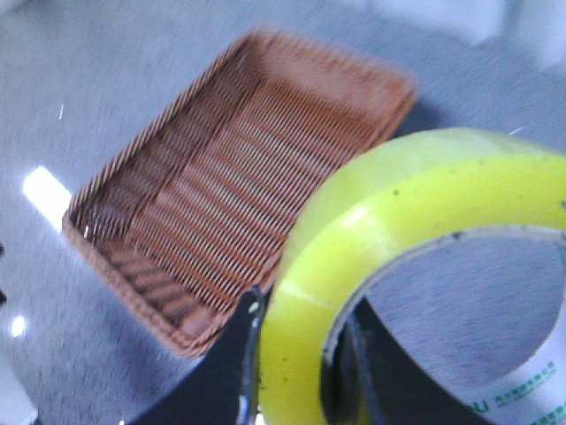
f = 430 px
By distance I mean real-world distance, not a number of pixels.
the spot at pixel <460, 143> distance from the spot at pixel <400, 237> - 2.3 centimeters.
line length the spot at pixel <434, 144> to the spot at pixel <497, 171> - 1.6 centimeters.
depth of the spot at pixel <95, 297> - 46.8 centimeters.
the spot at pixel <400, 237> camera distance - 7.9 centimeters.
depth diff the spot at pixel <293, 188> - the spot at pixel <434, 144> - 36.4 centimeters.
